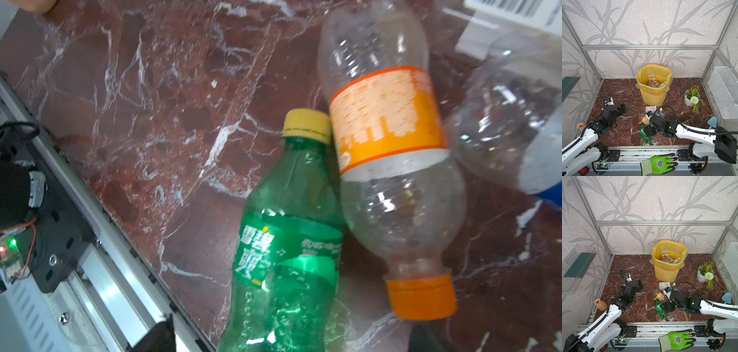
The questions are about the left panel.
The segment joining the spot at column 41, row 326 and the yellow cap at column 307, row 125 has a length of 305mm.
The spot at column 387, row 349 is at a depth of 175mm.
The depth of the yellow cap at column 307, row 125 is 171mm.
